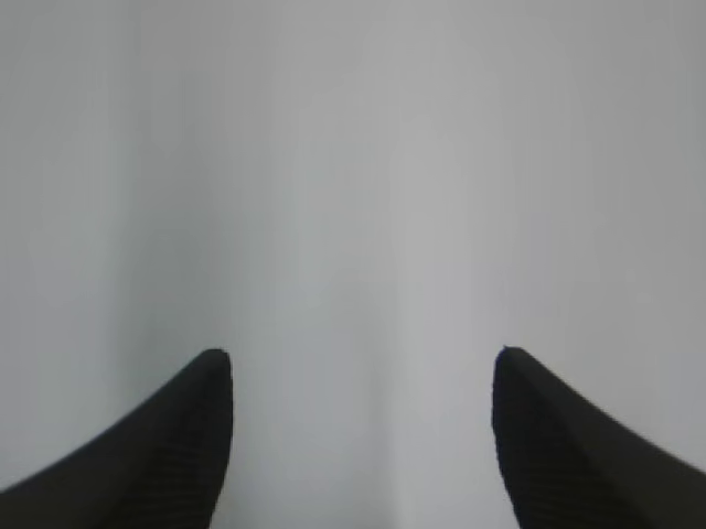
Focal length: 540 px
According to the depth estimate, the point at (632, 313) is 0.299 meters from the camera.
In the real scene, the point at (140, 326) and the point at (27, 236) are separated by 0.081 meters, point to point.
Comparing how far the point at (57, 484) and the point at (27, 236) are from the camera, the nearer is the point at (57, 484).
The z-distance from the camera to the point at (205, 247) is 0.302 meters.
